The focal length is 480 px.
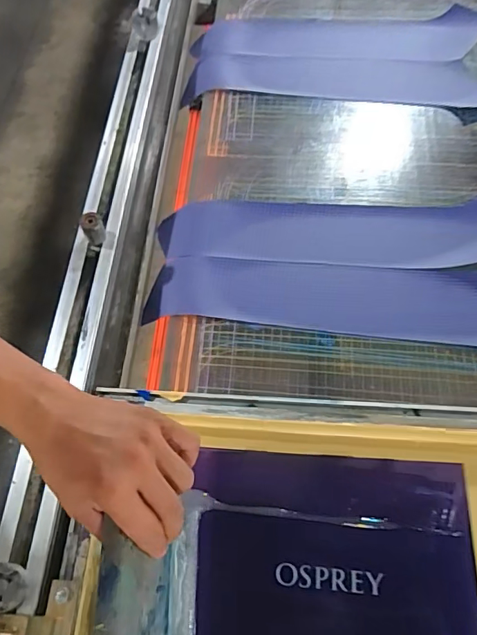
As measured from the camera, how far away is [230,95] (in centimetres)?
77.3

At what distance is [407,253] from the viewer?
24.24 inches

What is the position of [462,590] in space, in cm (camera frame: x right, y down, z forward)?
(19.0, 23.2, 39.6)

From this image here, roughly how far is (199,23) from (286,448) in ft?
2.964

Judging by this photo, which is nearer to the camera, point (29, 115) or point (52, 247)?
point (52, 247)

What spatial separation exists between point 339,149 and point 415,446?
0.435 m

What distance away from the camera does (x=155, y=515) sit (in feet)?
1.022

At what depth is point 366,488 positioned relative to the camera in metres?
0.448

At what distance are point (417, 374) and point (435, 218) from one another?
222mm

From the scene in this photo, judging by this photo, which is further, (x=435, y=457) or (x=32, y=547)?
(x=435, y=457)

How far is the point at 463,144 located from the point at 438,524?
53.1 cm

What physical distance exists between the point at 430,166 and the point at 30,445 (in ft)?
2.058

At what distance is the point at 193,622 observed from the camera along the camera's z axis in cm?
39.3

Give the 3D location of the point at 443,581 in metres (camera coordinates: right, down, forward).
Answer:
(0.176, 0.227, 0.400)

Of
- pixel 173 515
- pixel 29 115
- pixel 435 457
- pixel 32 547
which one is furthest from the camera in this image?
pixel 29 115

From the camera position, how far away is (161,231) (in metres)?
0.673

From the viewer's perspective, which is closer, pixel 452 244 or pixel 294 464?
pixel 294 464

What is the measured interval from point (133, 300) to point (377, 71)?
534 mm

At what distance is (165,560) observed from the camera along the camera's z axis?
1.160 ft

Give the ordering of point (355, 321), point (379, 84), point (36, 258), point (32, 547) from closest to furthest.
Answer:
1. point (32, 547)
2. point (355, 321)
3. point (379, 84)
4. point (36, 258)

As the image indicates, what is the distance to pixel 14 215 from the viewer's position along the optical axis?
1730 mm

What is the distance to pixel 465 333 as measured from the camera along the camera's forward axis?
55.8 cm

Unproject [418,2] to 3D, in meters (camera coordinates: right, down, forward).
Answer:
(0.300, -0.524, 0.904)
